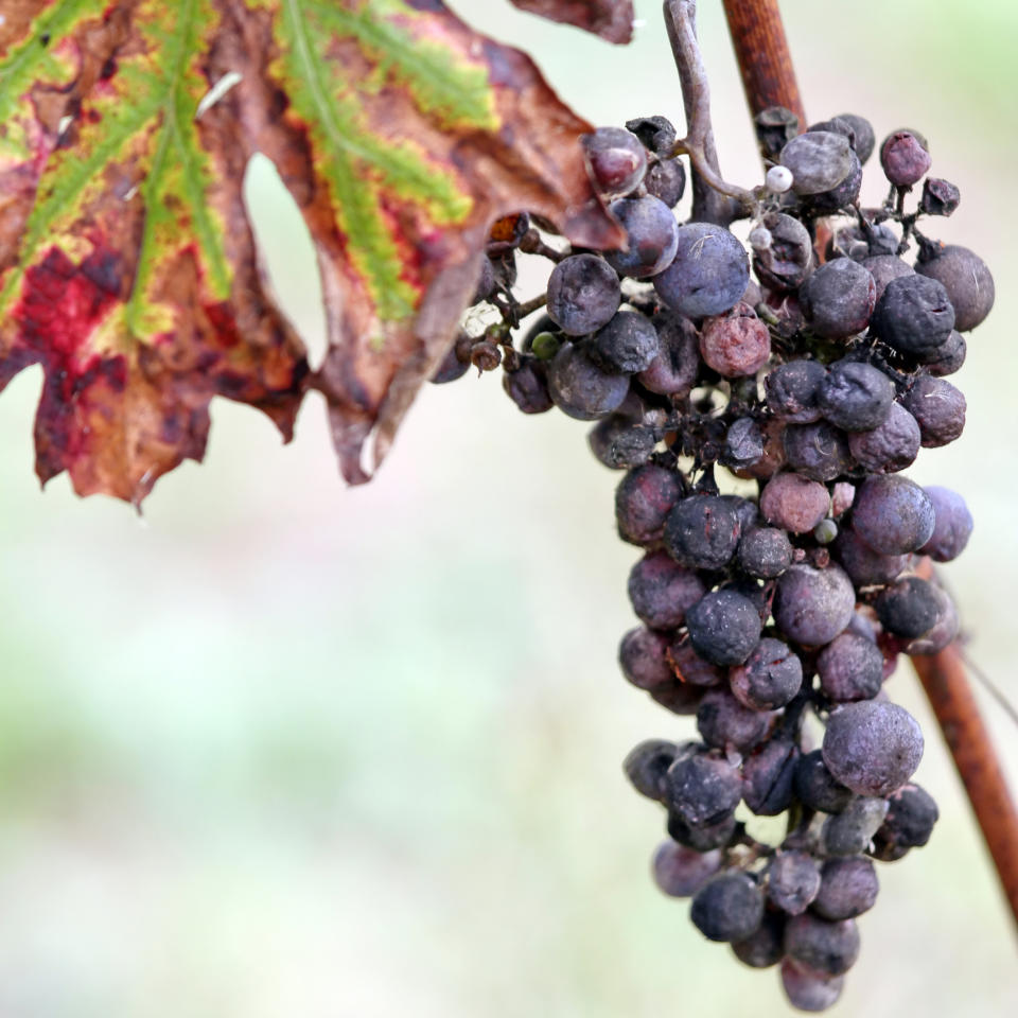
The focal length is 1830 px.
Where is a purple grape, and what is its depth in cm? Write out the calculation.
Pixel: (872, 747)
Edge pixels: (823, 742), (922, 751)
Size in pixels = sqrt((922 - 823)^2 + (751 - 742)^2) = 99 px
Actual size ≈ 1.5 cm
Depth = focal length * actual size / size in pixels = 1830 * 1.5 / 99 = 27.7 cm
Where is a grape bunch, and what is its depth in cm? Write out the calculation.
Pixel: (766, 503)
Edge pixels: (759, 115), (810, 1005)
Size in pixels = sqrt((810 - 759)^2 + (1005 - 115)^2) = 891 px
Actual size ≈ 13.3 cm
Depth = focal length * actual size / size in pixels = 1830 * 13.3 / 891 = 27.3 cm
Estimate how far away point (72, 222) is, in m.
0.25
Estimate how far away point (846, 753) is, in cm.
27.0
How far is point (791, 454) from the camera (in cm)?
26.5
